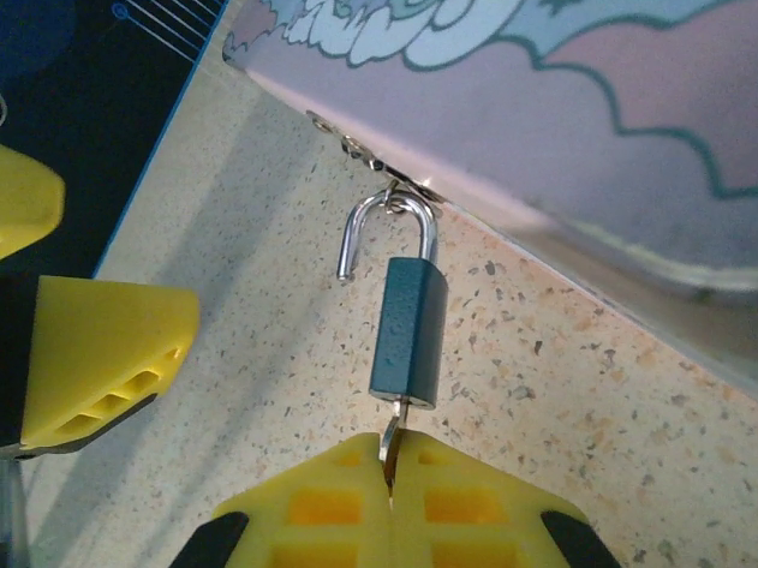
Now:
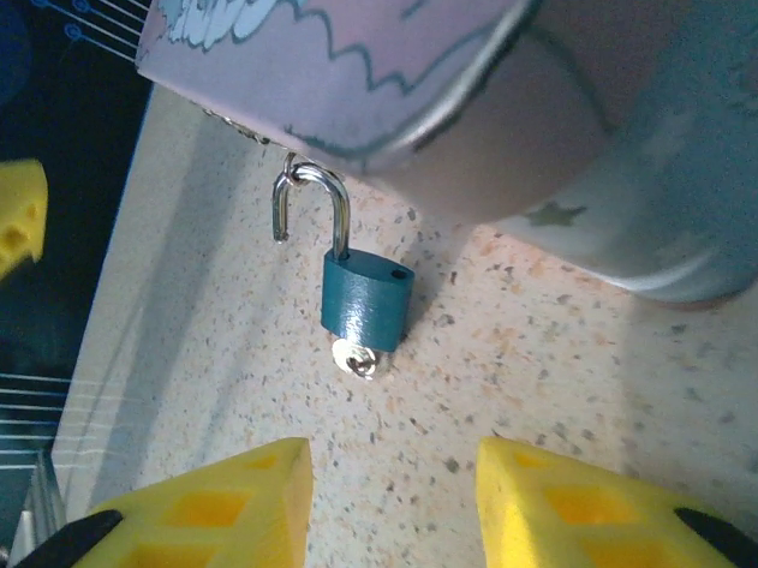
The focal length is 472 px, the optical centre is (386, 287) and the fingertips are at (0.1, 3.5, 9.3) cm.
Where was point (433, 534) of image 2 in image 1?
out of view
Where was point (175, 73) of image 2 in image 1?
[302, 86]
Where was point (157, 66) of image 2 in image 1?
[268, 67]
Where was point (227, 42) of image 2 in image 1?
[395, 65]
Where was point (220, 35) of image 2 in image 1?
[380, 54]
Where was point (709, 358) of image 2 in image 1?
out of view
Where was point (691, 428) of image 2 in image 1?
out of view
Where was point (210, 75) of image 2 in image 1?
[366, 97]
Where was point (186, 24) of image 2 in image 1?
[315, 28]
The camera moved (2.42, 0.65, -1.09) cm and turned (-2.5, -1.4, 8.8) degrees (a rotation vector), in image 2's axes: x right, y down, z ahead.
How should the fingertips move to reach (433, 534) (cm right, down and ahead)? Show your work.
In image 1: out of view, so can't triangulate
Depth ≈ 11.5 cm
Right of the camera = (x − centre x) × depth ÷ focal length = (433 − 386) × 11.5 ÷ 472 = 1.1 cm
Down from the camera = (y − centre y) × depth ÷ focal length = (534 − 287) × 11.5 ÷ 472 = 6.0 cm
From the fingertips = (right, down, depth) − fingertips = (1.1, 6.0, 11.5) − (0.1, 3.5, 9.3) = (1.0, 2.5, 2.2) cm
Between the fingers? no
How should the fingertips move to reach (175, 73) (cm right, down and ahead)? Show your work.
In image 1: (302, 86)
Lens distortion: small
Corrected for the turn = (302, 86) rotated by (2.5, 1.4, -8.8) degrees = (281, 77)
Shift in x = 281 − 175 = 106 px
Pixels from centre = 281 − 386 = -105 px
Depth = (focal length × move right − pixels from centre × move ahead) ÷ shift = (472 × 2.42 − (-105) × (-1.09)) ÷ 106 = (1142.24 − 114.45) ÷ 106 = 1027.79 ÷ 106 = 9.7 cm
Right of the camera = (x − centre x) × depth ÷ focal length = (175 − 386) × 9.7 ÷ 472 = -4.3 cm
Down from the camera = (y − centre y) × depth ÷ focal length = (73 − 287) × 9.7 ÷ 472 = -4.4 cm
From the fingertips = (right, down, depth) − fingertips = (-4.3, -4.4, 9.7) − (0.1, 3.5, 9.3) = (-4.4, -7.9, 0.4) cm
Between the fingers? no
